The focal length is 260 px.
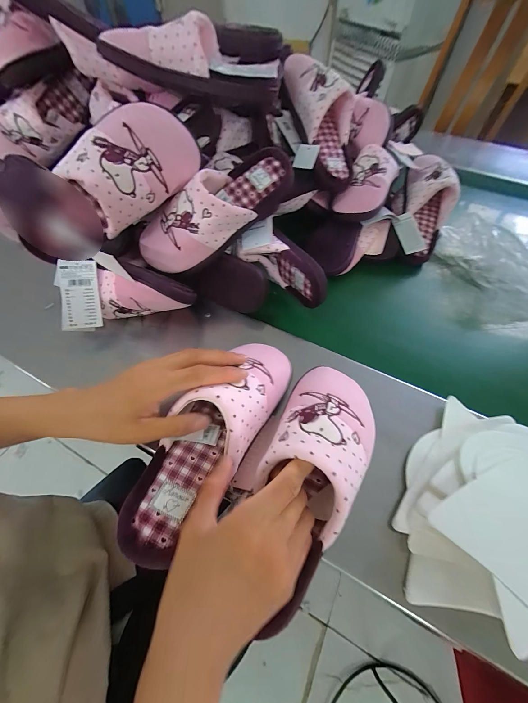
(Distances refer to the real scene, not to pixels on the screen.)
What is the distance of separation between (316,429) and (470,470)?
0.183m

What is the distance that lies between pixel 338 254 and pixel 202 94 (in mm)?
329

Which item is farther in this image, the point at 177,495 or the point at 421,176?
the point at 421,176

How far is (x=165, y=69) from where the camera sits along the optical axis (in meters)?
0.362

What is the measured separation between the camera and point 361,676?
66.2 cm

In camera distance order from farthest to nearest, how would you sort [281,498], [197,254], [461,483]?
1. [197,254]
2. [461,483]
3. [281,498]

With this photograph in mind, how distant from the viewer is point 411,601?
0.233m

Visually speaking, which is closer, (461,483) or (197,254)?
(461,483)

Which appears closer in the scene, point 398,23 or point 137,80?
point 137,80

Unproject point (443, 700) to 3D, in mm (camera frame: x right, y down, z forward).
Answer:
(448, 873, 649)

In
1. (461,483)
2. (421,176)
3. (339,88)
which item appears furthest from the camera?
(421,176)

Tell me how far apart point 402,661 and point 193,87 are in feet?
4.322

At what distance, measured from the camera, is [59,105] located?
0.502 meters

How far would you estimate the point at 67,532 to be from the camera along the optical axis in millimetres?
338

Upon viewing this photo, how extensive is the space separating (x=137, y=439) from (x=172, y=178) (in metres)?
0.333

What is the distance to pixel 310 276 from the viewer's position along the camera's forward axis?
0.394m

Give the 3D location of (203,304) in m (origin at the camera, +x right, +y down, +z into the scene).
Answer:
(-0.097, -0.076, 0.421)

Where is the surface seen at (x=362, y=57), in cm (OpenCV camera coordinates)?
(53.8, -160.0, 141.5)

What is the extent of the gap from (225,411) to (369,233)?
49.0 centimetres

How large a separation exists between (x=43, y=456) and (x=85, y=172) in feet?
3.331

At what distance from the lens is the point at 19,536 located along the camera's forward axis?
28.2 centimetres

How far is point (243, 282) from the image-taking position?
405 millimetres

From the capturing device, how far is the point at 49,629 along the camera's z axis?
0.272 meters
